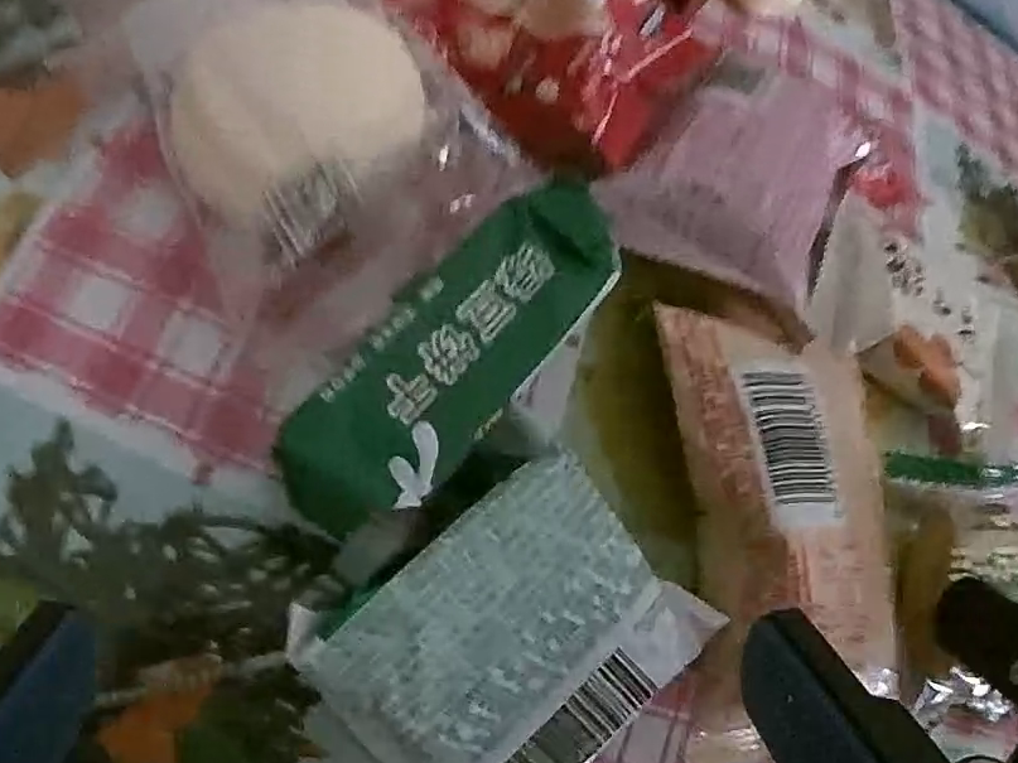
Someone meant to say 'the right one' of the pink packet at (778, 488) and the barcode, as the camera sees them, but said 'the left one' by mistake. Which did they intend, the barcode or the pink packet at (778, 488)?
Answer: The pink packet.
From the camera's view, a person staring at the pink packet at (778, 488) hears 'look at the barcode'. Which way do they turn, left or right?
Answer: Left.
